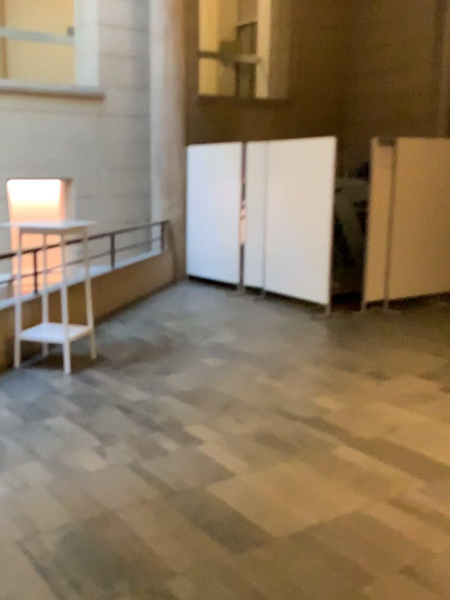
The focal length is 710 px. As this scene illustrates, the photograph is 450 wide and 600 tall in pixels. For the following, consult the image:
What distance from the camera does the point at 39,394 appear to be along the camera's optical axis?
4.86m

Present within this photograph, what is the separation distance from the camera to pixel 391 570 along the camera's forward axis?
289 centimetres

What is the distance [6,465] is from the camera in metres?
3.74

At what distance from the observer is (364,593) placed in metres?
2.73

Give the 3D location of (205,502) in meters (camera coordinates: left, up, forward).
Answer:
(0.09, -0.98, 3.41)

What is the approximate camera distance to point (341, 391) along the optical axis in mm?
5031

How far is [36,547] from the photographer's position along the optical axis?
2961 millimetres

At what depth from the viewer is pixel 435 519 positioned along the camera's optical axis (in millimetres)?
3317

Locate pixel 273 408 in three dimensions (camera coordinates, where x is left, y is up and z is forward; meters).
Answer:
(-0.32, -0.72, 4.70)

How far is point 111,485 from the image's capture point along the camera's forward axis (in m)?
3.55

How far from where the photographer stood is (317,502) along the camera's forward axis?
11.3ft
